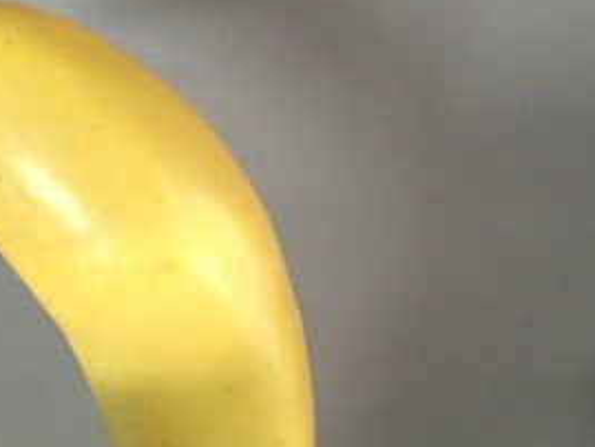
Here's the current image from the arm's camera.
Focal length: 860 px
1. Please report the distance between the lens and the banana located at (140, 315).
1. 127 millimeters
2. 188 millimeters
1
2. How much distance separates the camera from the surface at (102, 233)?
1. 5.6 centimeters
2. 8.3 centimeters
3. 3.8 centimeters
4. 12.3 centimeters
4
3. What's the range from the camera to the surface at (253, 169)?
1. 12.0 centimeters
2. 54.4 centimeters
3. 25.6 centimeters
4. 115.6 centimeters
3
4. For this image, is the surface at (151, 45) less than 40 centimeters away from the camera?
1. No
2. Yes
2
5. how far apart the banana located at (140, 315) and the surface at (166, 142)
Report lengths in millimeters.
26 millimeters
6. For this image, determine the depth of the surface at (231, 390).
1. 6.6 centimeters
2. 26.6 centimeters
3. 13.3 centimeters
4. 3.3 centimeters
3
